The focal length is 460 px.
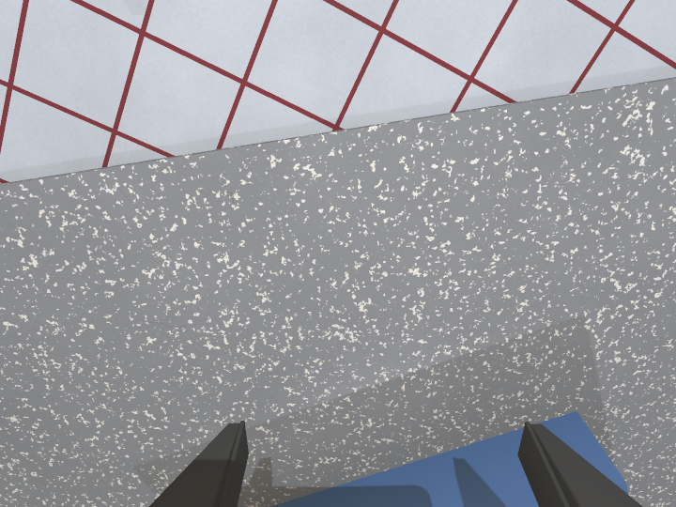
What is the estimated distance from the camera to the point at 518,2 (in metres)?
0.131

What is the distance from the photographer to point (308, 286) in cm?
16.4

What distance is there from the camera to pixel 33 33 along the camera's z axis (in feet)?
0.425

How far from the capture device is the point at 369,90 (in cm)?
13.9

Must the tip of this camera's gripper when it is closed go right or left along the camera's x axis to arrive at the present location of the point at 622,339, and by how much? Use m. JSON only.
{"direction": "right", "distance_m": 0.099}

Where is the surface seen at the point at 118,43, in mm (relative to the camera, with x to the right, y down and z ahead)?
(-63, -60, 131)

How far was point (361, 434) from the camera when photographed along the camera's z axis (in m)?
0.195

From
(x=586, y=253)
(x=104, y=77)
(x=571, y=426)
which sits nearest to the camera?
(x=104, y=77)

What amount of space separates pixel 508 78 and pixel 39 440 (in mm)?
224

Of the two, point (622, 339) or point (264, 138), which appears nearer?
point (264, 138)

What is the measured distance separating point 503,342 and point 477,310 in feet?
0.063

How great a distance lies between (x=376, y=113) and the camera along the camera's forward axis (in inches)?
5.59

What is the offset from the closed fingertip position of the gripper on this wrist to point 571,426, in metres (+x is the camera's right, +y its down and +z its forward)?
(0.085, 0.027, 0.078)

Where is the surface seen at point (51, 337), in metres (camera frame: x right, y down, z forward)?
(-0.105, 0.031, 0.169)

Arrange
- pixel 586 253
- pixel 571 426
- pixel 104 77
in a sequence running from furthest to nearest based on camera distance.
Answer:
pixel 571 426 → pixel 586 253 → pixel 104 77

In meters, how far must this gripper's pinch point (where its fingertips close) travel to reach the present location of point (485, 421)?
0.101

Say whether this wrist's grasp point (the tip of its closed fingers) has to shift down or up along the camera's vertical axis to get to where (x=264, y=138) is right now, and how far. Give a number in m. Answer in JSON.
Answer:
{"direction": "up", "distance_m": 0.081}

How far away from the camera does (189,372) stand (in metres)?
0.178

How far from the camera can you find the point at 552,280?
0.547 feet

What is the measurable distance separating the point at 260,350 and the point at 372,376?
0.045 m

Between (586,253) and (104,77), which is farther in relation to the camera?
(586,253)

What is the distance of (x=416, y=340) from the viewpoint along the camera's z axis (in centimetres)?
17.6

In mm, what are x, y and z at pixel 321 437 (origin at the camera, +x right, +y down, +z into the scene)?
(-7, 78, 195)

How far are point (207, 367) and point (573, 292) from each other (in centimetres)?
14.0

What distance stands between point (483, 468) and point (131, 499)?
6.10 inches

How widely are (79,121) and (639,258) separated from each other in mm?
193
